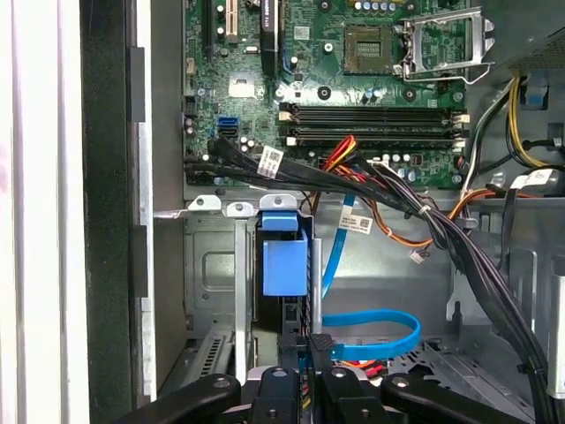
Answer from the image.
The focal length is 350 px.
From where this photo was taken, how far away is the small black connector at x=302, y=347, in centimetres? 15.3 centimetres
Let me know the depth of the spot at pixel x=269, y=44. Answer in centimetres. 23.4 centimetres
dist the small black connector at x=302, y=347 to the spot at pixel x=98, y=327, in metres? 0.088 metres
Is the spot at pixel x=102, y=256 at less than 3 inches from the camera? no
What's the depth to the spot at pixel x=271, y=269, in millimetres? 166 millimetres
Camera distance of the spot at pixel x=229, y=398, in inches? 4.1 inches
